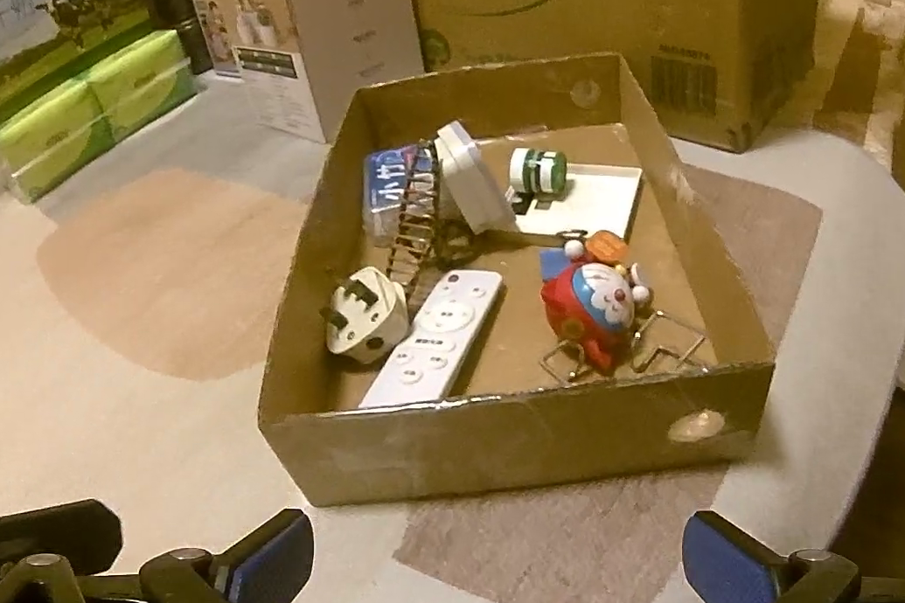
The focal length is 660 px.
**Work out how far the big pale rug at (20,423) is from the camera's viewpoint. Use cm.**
36.1

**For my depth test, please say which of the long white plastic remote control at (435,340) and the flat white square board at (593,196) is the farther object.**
flat white square board

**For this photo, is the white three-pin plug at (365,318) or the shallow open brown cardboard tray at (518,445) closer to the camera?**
shallow open brown cardboard tray

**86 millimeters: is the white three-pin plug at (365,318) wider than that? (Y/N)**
N

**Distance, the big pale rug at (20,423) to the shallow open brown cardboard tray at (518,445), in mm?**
348

